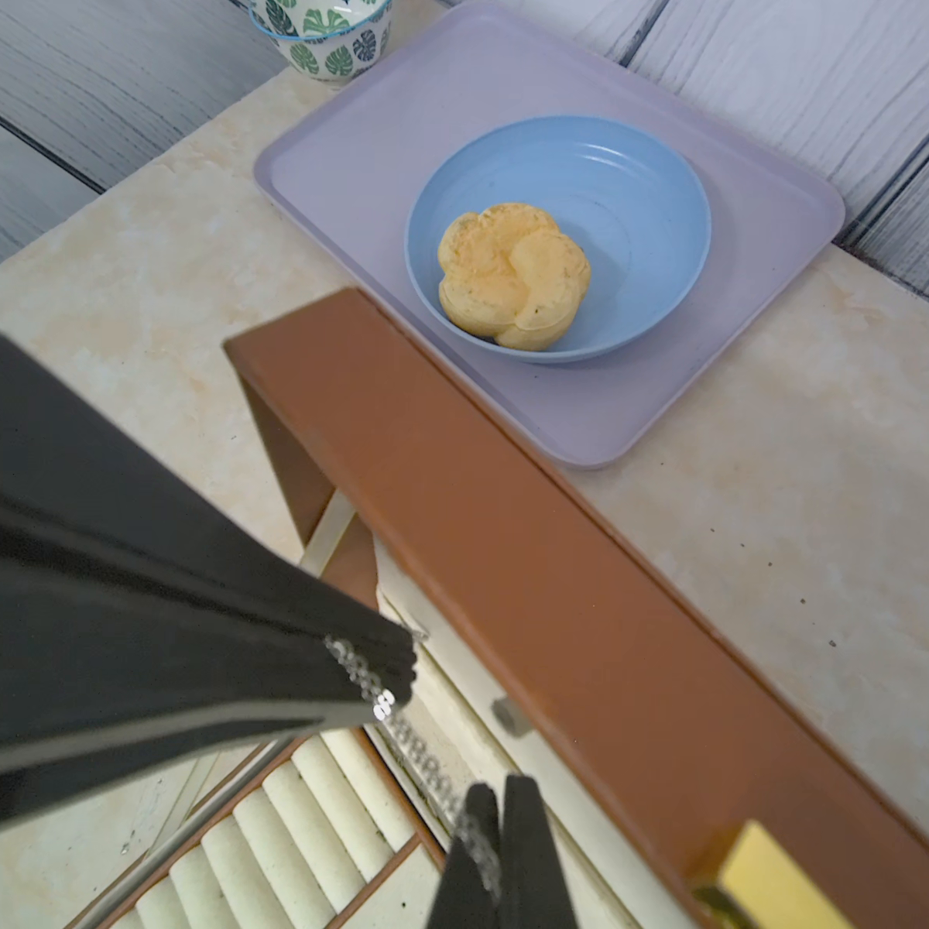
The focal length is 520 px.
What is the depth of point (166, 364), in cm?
37.2
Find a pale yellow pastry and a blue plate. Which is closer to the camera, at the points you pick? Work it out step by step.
Pale yellow pastry: at (516, 269), depth ≈ 32.2 cm
Blue plate: at (588, 169), depth ≈ 37.4 cm
Depths: 32.2 < 37.4
Closer: pale yellow pastry
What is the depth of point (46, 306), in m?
0.403
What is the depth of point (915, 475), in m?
0.287
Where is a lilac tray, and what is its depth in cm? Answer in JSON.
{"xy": [485, 72], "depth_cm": 43.5}
